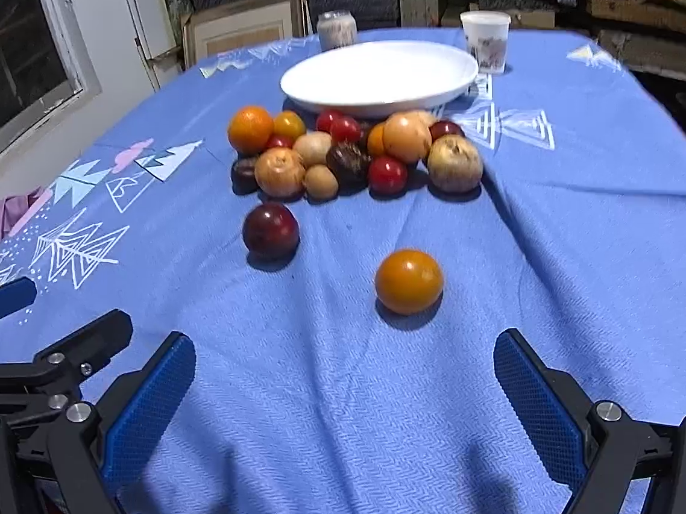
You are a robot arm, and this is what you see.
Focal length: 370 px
1. Splitting the image with a vertical line between the orange @ (x=408, y=281) and the dark plum, is the dark plum in the right or left part?
left
2. Drawing a vertical line through the orange @ (x=408, y=281), how many of the dark plum and the orange @ (x=408, y=281) lie strictly to its left in the picture: none or one?
one
